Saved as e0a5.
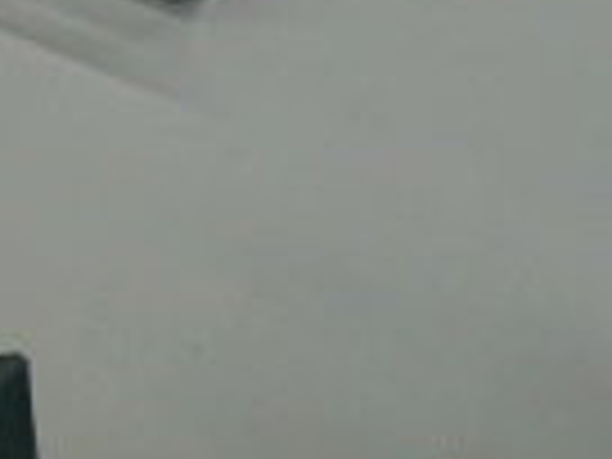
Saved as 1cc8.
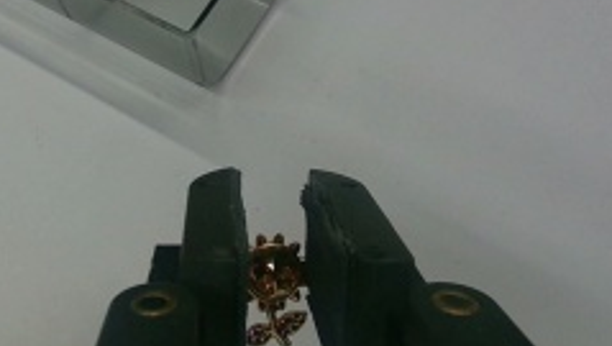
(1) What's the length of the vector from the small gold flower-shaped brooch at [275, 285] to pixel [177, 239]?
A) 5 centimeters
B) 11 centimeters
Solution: B)
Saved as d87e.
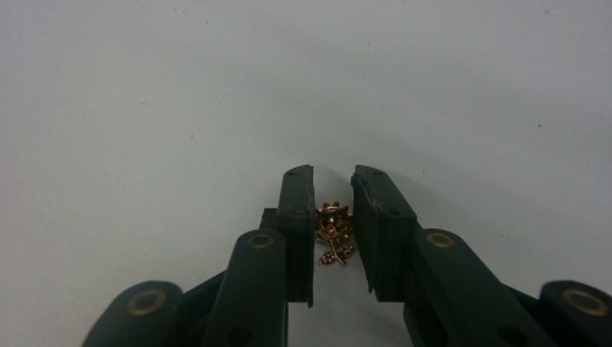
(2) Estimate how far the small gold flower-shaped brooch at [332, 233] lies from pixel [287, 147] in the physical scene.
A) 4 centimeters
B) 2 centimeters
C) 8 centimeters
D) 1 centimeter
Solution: A)
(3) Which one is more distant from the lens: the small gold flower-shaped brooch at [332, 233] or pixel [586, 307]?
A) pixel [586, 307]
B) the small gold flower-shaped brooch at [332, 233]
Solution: B)
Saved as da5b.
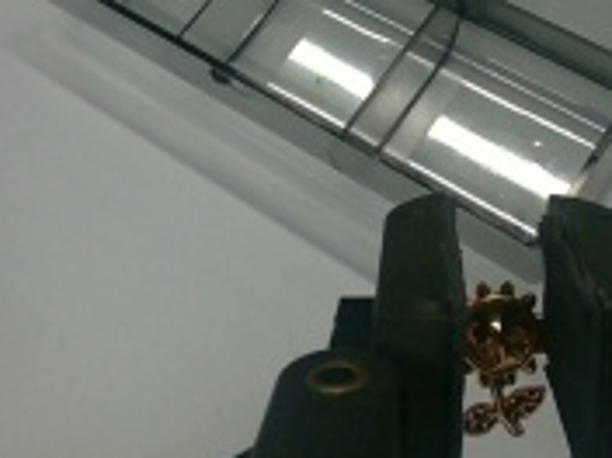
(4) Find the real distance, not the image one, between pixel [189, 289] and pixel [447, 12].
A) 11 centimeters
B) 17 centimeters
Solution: A)
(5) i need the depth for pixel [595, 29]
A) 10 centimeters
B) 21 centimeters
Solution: B)
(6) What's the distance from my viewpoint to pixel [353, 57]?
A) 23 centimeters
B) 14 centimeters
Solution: A)
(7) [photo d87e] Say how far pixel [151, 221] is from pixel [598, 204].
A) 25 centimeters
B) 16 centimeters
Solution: B)
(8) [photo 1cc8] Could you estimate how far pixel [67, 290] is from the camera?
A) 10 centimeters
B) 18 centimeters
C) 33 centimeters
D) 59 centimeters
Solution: B)
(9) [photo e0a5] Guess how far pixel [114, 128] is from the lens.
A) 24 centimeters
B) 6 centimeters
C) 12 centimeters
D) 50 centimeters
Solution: A)
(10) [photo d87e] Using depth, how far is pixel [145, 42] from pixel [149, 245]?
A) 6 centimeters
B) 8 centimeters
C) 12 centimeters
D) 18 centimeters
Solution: B)
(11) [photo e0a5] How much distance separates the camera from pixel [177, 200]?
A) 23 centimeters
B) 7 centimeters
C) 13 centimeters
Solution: A)
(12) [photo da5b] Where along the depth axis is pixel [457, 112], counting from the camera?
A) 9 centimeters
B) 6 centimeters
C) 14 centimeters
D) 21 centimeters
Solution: D)
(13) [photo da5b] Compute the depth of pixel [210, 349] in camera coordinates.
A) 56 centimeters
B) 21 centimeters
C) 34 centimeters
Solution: B)
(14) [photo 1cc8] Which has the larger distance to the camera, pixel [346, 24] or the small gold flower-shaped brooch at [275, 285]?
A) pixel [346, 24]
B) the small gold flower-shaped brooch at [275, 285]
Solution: A)
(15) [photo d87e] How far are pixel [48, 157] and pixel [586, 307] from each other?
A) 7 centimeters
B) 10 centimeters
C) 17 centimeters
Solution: C)
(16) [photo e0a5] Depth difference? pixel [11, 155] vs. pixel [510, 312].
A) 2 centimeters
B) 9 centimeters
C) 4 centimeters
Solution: C)
